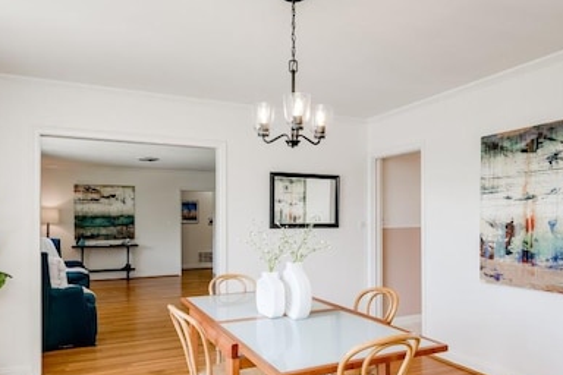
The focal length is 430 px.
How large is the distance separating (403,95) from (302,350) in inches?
116

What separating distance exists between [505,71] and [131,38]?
273 cm

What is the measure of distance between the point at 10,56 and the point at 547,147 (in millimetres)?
3856

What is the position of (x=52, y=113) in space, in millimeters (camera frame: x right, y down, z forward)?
(-1914, -606, 3713)

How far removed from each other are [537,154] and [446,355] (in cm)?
198

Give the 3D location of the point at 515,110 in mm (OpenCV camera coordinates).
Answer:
(1815, -586, 3342)

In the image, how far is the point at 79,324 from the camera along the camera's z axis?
4319 mm

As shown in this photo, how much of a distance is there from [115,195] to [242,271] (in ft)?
18.9

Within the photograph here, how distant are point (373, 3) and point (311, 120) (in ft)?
2.26

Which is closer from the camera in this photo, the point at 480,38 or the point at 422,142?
the point at 480,38

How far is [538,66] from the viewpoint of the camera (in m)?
3.16

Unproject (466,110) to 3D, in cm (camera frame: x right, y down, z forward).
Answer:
(162, -66, 376)

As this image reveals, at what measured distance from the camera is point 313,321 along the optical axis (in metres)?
2.34

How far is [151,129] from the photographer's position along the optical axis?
4.03m

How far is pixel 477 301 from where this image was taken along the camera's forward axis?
3551mm

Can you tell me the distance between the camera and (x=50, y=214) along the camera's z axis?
8.38m

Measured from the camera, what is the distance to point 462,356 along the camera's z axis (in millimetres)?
3657

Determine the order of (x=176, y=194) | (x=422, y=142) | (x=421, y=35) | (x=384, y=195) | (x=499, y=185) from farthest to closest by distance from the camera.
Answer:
1. (x=176, y=194)
2. (x=384, y=195)
3. (x=422, y=142)
4. (x=499, y=185)
5. (x=421, y=35)

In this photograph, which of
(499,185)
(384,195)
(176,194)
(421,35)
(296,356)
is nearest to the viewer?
(296,356)

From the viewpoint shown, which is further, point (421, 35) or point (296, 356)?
point (421, 35)

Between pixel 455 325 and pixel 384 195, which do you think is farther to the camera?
pixel 384 195

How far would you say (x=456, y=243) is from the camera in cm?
378

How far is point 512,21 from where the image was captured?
2.55 metres
